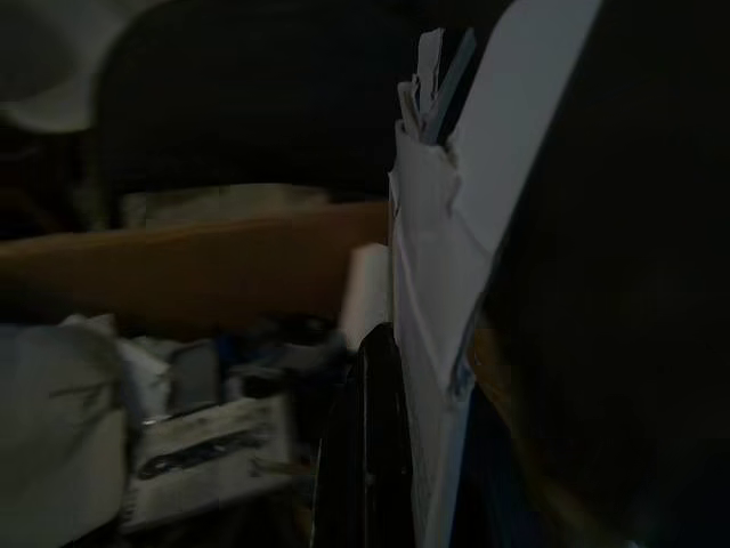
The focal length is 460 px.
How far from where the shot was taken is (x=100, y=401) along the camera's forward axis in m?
0.390

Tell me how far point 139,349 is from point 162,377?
0.043m

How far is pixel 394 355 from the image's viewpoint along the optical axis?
8.2cm

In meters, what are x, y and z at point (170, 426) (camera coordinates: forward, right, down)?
(0.365, -0.155, 0.126)

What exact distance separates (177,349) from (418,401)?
0.417 m

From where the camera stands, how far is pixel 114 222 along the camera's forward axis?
505mm

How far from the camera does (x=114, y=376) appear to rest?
410 millimetres

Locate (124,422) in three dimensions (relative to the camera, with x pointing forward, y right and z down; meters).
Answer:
(0.378, -0.198, 0.128)

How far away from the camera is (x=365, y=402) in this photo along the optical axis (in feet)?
0.242

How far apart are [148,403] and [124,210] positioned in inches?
8.72

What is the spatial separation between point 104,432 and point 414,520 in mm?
390

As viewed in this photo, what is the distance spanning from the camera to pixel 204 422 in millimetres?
360

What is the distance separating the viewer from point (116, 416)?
1.250 feet

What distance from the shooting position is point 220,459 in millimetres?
331

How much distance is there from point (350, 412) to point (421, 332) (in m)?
0.017

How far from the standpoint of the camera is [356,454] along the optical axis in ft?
0.220

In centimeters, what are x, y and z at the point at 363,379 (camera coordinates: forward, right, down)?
(7.8, 0.0, 1.9)
